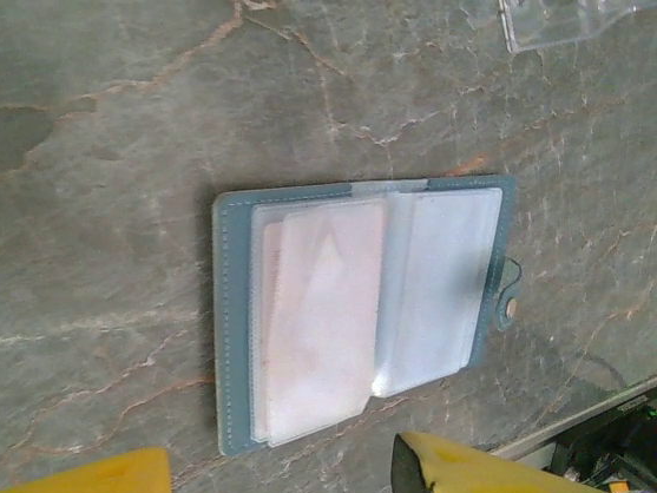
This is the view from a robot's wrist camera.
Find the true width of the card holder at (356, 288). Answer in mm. 92 mm
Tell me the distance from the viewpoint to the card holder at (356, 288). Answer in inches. 7.2 in
